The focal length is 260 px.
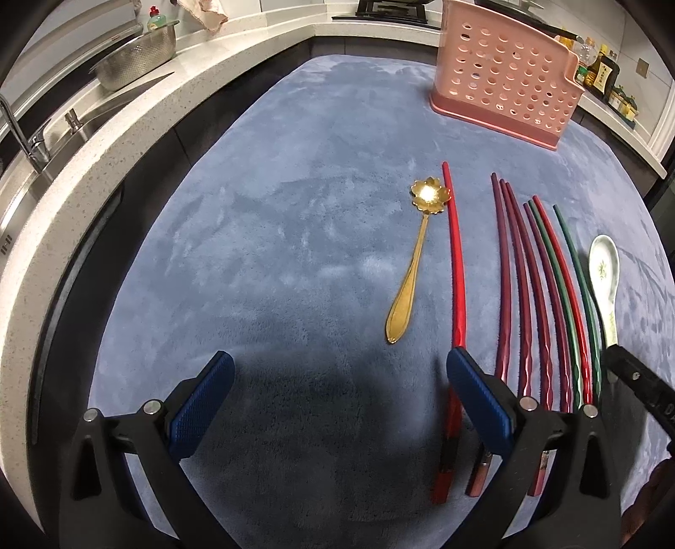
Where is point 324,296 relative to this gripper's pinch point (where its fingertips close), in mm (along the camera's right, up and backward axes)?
(-7, 22, -16)

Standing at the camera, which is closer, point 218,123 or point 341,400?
point 341,400

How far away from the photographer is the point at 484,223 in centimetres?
16.7

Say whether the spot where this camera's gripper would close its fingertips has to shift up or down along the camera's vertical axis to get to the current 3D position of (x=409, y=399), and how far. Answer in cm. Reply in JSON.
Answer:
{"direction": "down", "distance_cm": 2.9}

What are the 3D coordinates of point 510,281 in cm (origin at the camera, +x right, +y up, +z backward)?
(11.3, -0.5, -14.3)

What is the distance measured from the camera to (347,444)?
10.9cm

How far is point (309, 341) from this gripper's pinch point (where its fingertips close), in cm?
1.6

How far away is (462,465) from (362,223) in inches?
6.31

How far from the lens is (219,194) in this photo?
0.191m

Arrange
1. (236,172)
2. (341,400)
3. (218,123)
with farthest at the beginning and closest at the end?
(218,123), (236,172), (341,400)

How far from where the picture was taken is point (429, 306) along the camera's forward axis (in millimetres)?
141

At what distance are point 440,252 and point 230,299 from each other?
0.134 m

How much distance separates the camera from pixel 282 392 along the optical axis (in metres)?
0.122

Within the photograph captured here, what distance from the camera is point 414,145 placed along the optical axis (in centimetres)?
21.0

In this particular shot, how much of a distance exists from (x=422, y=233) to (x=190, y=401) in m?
0.158

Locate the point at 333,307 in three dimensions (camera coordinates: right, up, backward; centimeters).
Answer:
(-0.3, -1.8, -14.3)

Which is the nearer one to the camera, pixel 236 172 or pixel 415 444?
pixel 415 444

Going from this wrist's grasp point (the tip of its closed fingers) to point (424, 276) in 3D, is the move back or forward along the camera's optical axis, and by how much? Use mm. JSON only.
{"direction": "forward", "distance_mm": 19}

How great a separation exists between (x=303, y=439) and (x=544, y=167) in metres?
0.334

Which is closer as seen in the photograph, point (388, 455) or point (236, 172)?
point (388, 455)

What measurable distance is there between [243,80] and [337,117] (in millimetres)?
224

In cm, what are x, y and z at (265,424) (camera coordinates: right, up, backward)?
(-3.8, -7.7, -11.4)

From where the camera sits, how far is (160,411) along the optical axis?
0.061 metres

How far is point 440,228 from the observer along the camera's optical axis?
6.52 inches

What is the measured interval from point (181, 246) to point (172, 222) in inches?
1.28

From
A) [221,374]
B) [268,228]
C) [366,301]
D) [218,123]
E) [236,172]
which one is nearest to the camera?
[221,374]

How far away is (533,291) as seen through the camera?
14.0cm
